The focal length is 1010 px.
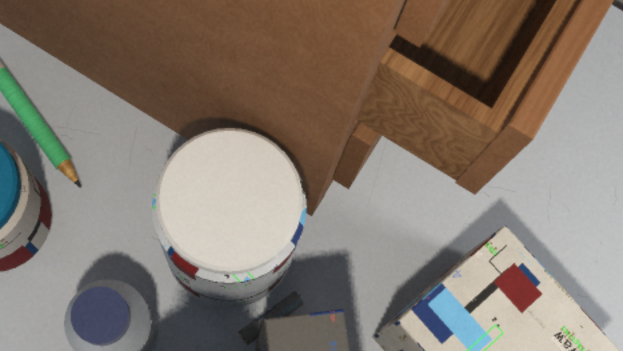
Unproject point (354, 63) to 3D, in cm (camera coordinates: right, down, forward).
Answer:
(1.6, -4.3, 39.1)

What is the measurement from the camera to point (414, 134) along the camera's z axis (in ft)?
1.637

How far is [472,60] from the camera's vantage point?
0.538 metres

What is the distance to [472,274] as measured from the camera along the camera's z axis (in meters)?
0.554

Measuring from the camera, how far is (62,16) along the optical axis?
0.569 metres

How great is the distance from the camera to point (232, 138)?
0.522 meters

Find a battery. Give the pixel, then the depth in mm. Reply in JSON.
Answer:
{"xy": [276, 310], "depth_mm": 630}

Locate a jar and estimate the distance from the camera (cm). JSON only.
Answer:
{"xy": [228, 216], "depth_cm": 51.2}

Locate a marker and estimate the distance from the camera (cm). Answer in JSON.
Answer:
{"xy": [30, 118], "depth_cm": 64.6}

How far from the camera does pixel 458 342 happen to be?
1.785 ft

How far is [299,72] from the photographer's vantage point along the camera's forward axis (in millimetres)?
434

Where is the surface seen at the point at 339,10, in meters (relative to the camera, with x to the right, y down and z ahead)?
(0.010, -0.058, 0.355)

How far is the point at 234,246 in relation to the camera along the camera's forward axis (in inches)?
20.01
